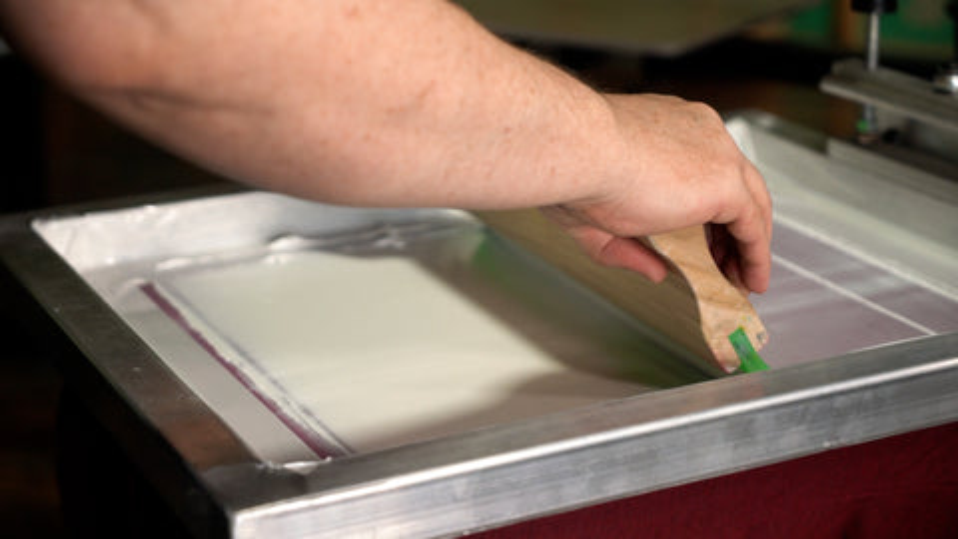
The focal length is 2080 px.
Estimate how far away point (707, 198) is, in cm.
134.3
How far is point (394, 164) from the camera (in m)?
1.19
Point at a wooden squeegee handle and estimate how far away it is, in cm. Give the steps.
Pixel: (711, 294)
Endpoints: (673, 232), (737, 366)
Span in the image = √((737 - 673)² + (366 - 232)²) = 148 px
Real span ≈ 10.0 cm
Distance = focal length × real span / span in the image = 2080 × 10.0 / 148 = 140.5 cm
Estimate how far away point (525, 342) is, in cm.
150.5
